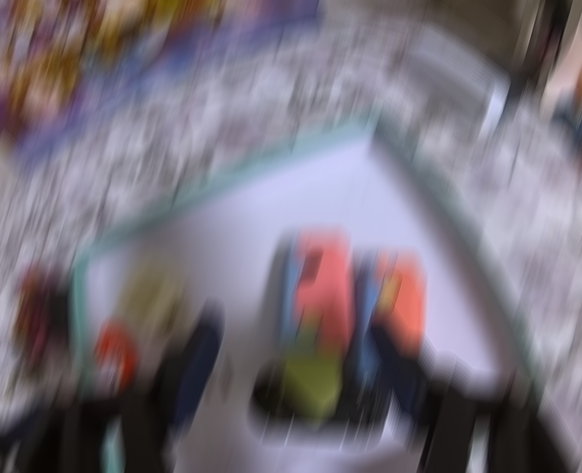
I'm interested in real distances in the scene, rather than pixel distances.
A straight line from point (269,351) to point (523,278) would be 188 mm long.
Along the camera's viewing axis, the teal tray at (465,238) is 159 mm out.
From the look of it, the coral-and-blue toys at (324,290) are 158 mm from the camera.
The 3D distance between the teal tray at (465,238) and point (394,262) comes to 52 mm.
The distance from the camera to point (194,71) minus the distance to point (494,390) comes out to 279 mm.
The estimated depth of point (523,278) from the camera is 159 mm.
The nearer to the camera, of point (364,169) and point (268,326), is point (268,326).
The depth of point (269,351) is 175 mm.
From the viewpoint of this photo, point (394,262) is 162 mm away.
